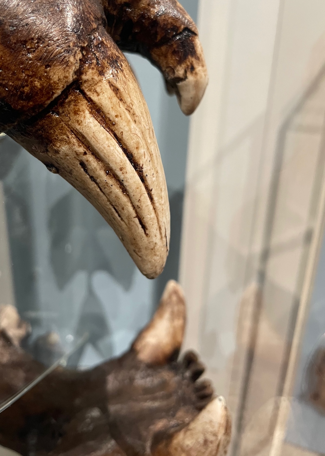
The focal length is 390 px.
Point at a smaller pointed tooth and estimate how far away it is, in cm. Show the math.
Position in the image: (163, 327)
Edge pixels: (149, 363), (179, 285)
Apparent size = sqrt((179 - 149)**2 + (363 - 285)**2) = 84 px
Actual size ~ 3.5 cm
Distance = focal length * actual size / apparent size = 390 * 3.5 / 84 = 16.2 cm
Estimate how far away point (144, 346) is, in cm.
15.9
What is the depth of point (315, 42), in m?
0.161
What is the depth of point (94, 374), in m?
0.148
